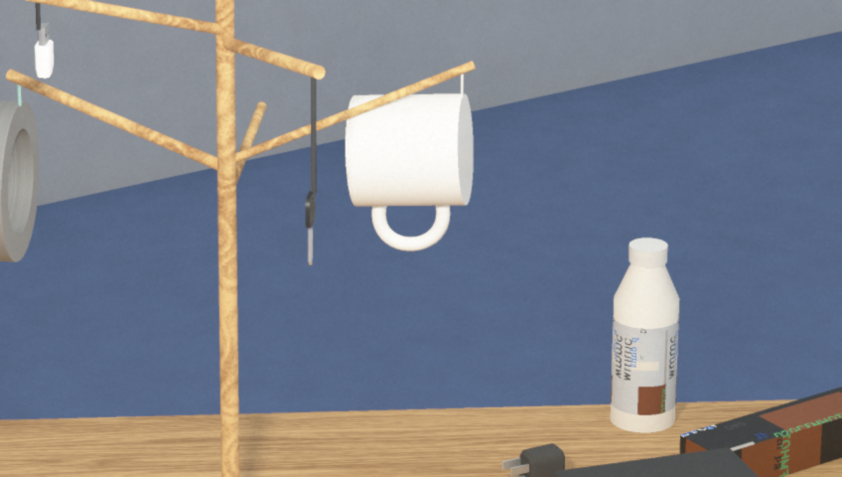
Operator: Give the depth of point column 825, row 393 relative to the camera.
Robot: The camera is 2.81 metres from point column 825, row 393.
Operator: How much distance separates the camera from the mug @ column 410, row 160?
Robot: The camera is 2.47 metres from the mug @ column 410, row 160.
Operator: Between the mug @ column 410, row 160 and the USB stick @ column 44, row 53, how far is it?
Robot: Close to 0.29 metres.
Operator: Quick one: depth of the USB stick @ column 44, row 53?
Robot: Somewhere near 2.32 metres.
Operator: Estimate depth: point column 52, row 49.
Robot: 2.33 metres.
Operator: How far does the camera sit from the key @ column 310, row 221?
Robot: Estimated at 2.36 metres.
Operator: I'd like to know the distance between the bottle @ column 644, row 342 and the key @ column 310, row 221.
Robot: Approximately 0.51 metres.
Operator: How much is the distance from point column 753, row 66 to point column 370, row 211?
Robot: My estimate is 0.89 metres.
